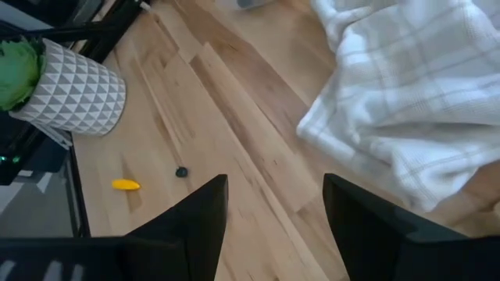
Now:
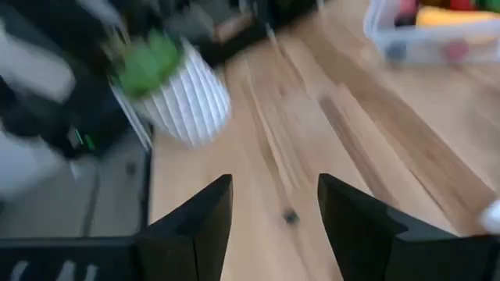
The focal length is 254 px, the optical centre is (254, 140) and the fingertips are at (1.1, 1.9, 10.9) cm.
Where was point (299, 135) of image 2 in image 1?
[180, 98]
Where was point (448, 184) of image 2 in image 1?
[282, 109]
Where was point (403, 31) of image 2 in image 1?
out of view
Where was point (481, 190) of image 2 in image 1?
[301, 107]
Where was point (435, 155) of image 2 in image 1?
[272, 86]
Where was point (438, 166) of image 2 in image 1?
[275, 95]
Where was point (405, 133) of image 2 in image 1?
[252, 74]
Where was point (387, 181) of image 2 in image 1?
[244, 120]
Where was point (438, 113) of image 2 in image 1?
[273, 48]
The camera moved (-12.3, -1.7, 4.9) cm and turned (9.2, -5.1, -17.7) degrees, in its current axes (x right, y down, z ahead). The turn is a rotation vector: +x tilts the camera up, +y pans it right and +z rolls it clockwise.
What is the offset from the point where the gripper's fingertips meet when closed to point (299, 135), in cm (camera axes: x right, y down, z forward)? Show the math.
Same point in image 1: (180, 98)
Lens distortion: small
Without the rotation = (180, 98) rotated by (-9.2, 5.1, 17.7) degrees = (214, 123)
Shift in x = 214 - 299 = -85 px
Pixels from centre = 214 - 254 = -40 px
Depth = (focal length * move right - pixels from centre * move ahead) / shift = (254 * (-12.3) - (-40) * 4.9) / (-85) = (-3124.2 - (-196)) / (-85) = -2928.2 / (-85) = 34.4 cm
Right of the camera = (x - centre x) * depth / focal length = (299 - 254) * 34.4 / 254 = 6.1 cm
Down from the camera = (y - centre y) * depth / focal length = (135 - 140) * 34.4 / 254 = -0.7 cm
Offset = (right, down, depth) - fingertips = (6.1, -0.7, 34.4) - (1.1, 1.9, 10.9) = (5.0, -2.6, 23.5) cm
Would closing now pinch that exact spot? no
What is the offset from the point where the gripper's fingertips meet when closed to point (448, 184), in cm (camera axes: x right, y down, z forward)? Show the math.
Same point in image 1: (282, 109)
Lens distortion: small
Without the rotation = (282, 109) rotated by (-9.2, 5.1, 17.7) degrees = (307, 163)
Shift in x = 307 - 448 = -141 px
Pixels from centre = 307 - 254 = 53 px
Depth = (focal length * move right - pixels from centre * move ahead) / shift = (254 * (-12.3) - 53 * 4.9) / (-141) = (-3124.2 - 259.7) / (-141) = -3383.9 / (-141) = 24.0 cm
Right of the camera ≈ 18.6 cm
Down from the camera ≈ 4.2 cm
Offset = (right, down, depth) - fingertips = (18.6, 4.2, 24.0) - (1.1, 1.9, 10.9) = (17.5, 2.3, 13.1) cm
Would closing now pinch that exact spot? no
